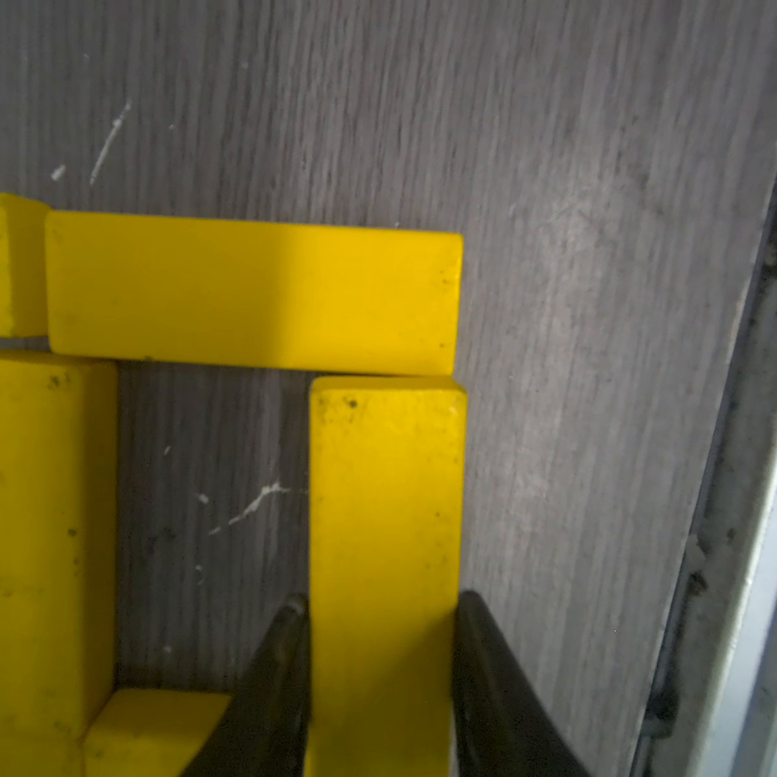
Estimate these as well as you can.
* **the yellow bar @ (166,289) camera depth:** 9.4 cm
